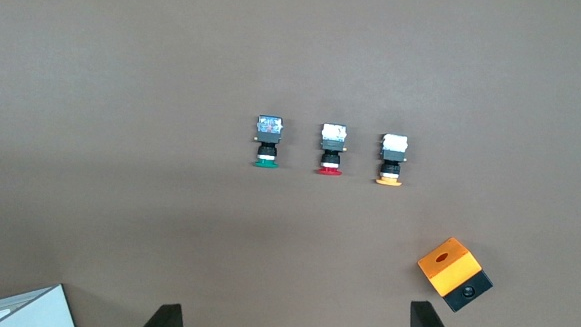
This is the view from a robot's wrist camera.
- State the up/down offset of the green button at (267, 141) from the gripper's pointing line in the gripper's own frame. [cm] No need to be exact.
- up 5 cm
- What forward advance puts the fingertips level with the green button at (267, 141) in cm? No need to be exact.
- 42 cm
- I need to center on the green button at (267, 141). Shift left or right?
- left
